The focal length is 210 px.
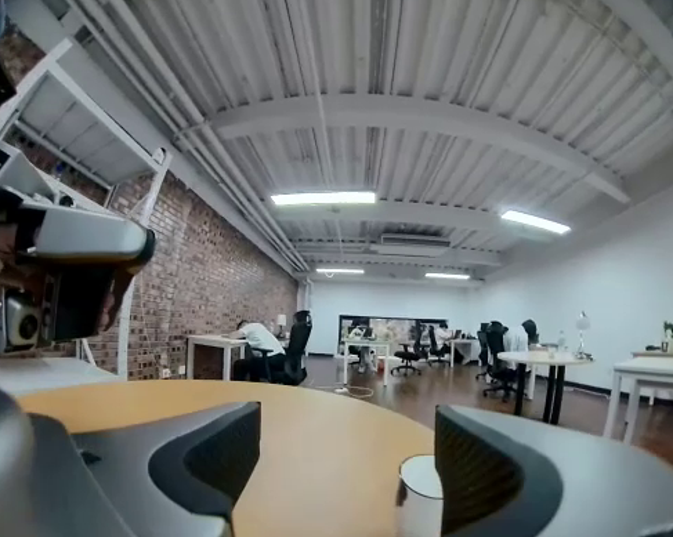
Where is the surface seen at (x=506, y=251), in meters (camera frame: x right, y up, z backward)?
(3.979, 0.521, -4.094)

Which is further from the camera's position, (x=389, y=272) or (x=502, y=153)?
(x=389, y=272)

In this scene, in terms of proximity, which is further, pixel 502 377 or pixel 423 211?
pixel 423 211

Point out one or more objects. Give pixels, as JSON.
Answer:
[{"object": "mug", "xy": [419, 503]}]

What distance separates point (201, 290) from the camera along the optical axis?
2.276 meters

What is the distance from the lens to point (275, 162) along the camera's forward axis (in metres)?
2.572

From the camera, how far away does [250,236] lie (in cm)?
351.3

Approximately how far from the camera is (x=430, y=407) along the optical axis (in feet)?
6.585

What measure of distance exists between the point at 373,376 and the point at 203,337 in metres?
2.931

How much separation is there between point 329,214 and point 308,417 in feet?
10.164

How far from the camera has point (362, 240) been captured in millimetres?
4617

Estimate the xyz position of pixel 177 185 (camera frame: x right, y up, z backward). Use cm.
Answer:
(-164.7, 91.4, -186.8)

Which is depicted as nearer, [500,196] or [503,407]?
[503,407]

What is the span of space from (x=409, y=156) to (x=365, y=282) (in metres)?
3.209

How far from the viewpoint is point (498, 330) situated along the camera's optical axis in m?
2.317

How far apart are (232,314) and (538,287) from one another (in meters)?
5.529

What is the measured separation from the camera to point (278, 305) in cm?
487.5

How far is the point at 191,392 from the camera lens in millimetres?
518
